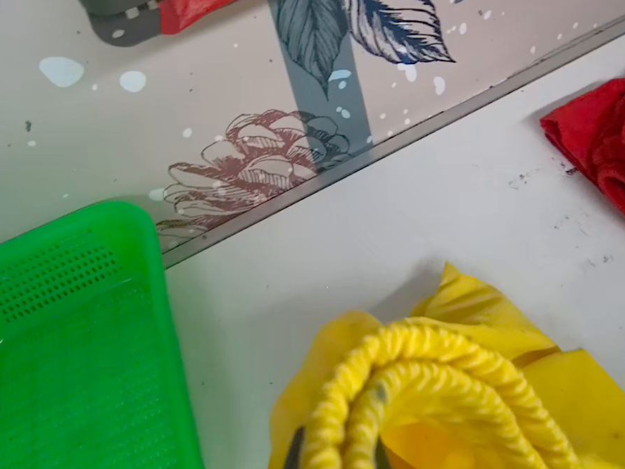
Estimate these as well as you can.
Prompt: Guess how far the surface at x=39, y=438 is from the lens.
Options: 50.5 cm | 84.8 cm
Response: 50.5 cm

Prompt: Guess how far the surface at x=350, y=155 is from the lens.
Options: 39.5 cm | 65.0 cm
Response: 65.0 cm

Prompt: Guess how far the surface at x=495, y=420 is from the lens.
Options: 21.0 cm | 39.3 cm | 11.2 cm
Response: 11.2 cm

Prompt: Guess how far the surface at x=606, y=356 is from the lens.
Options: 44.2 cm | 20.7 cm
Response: 44.2 cm

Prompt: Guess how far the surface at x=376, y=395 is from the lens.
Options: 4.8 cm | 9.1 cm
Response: 9.1 cm

